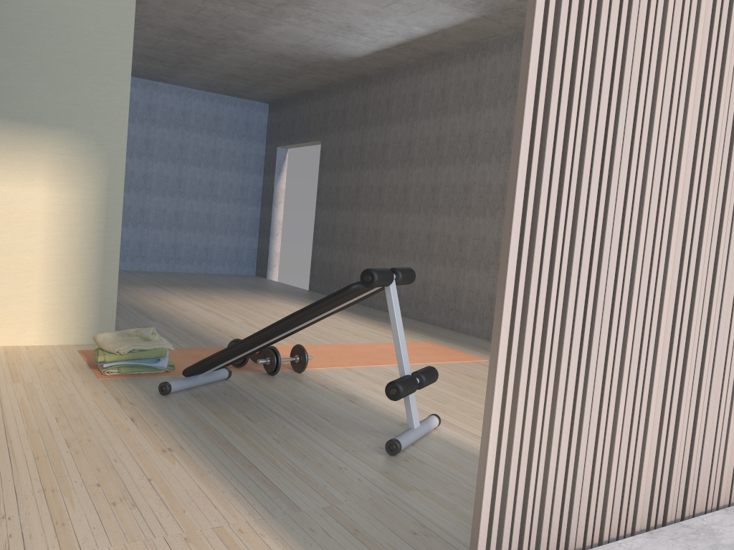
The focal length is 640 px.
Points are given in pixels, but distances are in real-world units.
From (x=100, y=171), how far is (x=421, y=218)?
3486 mm

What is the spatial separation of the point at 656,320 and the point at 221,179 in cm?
907

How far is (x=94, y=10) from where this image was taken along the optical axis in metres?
3.95

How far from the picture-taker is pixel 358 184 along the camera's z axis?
25.5 feet

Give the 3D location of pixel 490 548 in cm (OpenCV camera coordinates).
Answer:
(24, 54, 125)

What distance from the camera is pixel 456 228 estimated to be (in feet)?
20.4

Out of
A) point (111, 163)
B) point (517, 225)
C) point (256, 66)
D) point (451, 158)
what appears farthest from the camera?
point (256, 66)

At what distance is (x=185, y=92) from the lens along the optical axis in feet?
31.0

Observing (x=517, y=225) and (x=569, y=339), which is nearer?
(x=517, y=225)

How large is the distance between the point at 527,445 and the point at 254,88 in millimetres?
8573

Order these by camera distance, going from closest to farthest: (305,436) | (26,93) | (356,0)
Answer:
(305,436) → (26,93) → (356,0)

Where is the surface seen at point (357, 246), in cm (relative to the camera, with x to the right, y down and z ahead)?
(-12, -35, 776)

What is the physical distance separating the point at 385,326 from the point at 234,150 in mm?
5078

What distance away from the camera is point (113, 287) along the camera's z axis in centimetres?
419

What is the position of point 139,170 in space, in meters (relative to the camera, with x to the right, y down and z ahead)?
(-3.30, -1.52, 9.22)

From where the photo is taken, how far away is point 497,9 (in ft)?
16.8

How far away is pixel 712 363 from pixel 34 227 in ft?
12.3

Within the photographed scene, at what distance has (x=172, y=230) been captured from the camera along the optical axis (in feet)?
31.4

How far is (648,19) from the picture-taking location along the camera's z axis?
4.39ft

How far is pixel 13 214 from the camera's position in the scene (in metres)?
3.83

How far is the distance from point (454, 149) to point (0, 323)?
13.9ft

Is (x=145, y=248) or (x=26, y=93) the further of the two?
(x=145, y=248)

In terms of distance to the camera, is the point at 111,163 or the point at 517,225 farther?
the point at 111,163
